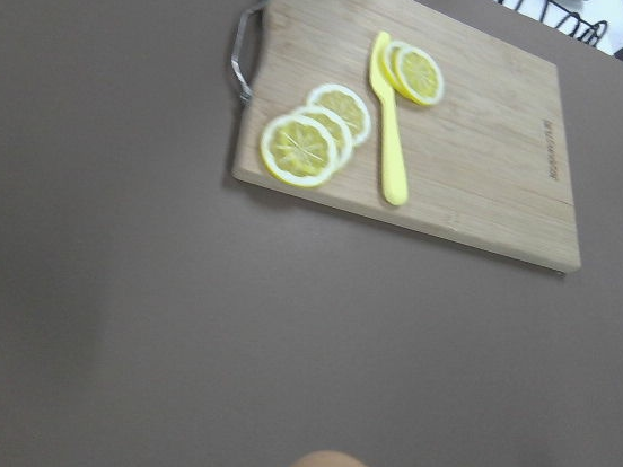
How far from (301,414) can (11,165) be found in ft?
0.788

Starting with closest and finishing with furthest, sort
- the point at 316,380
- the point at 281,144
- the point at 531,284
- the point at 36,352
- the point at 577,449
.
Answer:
the point at 36,352, the point at 316,380, the point at 281,144, the point at 577,449, the point at 531,284

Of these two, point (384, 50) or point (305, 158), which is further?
point (384, 50)

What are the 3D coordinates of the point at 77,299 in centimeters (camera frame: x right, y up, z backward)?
(-13.8, -3.9, -30.7)

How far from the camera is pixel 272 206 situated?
1.262ft

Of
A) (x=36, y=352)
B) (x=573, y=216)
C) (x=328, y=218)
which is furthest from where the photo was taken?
(x=573, y=216)

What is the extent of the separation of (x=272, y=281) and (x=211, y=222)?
0.059 metres

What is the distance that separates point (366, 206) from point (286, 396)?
0.497 feet

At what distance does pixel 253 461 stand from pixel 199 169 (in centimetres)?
19.6

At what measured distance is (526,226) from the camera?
1.543ft

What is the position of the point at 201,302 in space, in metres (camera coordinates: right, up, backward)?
(-0.071, -0.045, -0.338)

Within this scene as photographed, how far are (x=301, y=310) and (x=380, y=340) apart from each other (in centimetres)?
6.5

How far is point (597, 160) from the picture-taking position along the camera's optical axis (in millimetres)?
579

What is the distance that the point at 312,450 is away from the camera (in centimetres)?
33.7

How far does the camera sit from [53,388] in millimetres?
286

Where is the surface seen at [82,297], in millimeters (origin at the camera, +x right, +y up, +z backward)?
(-136, -38, -309)

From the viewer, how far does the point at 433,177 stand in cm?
44.1

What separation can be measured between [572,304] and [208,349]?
340 millimetres

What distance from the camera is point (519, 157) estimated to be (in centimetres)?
49.8

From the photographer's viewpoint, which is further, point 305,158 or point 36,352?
point 305,158

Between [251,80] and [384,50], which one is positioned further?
[384,50]

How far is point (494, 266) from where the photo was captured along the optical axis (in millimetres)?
460

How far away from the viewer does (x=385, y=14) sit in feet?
1.597
